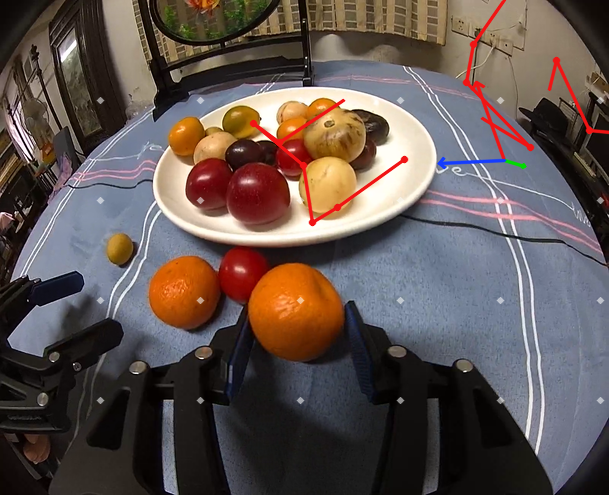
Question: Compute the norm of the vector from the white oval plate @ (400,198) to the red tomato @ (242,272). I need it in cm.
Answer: 10.2 centimeters

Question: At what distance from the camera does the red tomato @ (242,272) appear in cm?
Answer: 11.9 centimeters

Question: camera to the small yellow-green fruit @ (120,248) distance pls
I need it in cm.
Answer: 15.3 centimeters

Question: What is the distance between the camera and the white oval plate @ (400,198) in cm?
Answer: 13.2 centimeters

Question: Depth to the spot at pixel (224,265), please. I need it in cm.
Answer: 12.3 centimeters

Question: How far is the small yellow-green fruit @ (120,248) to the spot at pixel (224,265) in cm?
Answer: 11.3 centimeters

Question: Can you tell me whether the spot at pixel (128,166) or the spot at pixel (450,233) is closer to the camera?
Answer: the spot at pixel (450,233)

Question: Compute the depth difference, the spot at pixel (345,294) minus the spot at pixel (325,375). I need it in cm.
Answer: 2.5 centimeters

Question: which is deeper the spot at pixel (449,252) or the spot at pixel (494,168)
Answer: the spot at pixel (494,168)

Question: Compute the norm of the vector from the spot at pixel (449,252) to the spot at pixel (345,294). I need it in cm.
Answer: 8.0 centimeters

